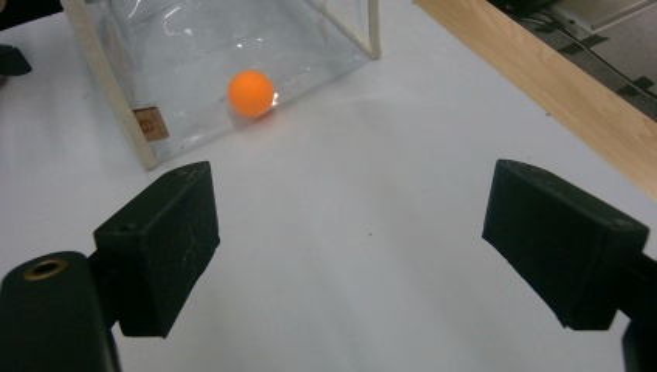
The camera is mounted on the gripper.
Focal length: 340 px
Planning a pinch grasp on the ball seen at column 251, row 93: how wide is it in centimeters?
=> 3.9 centimeters
